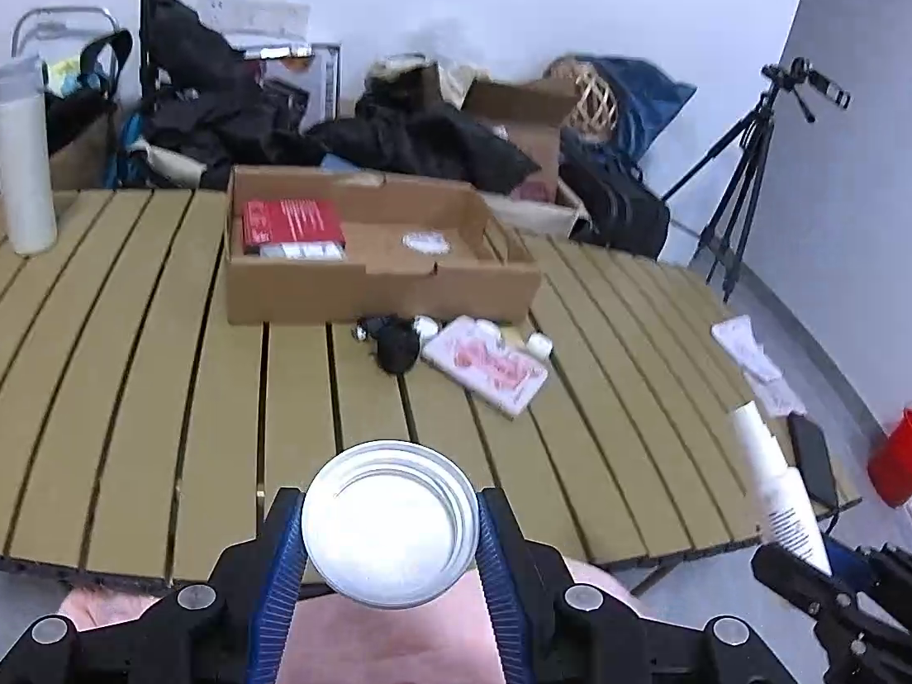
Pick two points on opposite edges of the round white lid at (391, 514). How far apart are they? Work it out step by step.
Actual size ≈ 3.8 cm
Endpoints: (391, 440), (391, 609)
Size in pixels = 609 - 440 = 169 px
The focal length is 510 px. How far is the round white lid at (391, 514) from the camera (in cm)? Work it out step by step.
Depth = focal length · actual size / size in pixels = 510 · 3.8 / 169 = 11.5 cm
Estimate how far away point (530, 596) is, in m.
0.078
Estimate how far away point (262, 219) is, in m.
0.512
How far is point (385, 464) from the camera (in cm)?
11.5
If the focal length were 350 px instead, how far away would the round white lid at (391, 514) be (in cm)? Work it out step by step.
Depth = focal length · actual size / size in pixels = 350 · 3.8 / 169 = 7.9 cm
